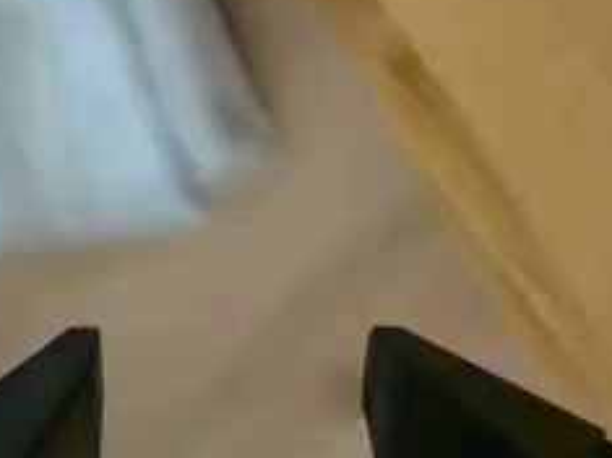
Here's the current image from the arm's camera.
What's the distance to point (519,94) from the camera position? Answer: 18.6 cm from the camera.
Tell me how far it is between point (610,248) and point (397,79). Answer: About 6.0 cm apart.
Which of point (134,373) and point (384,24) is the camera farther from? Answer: That's point (134,373).
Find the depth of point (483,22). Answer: I'd say 18.6 cm.
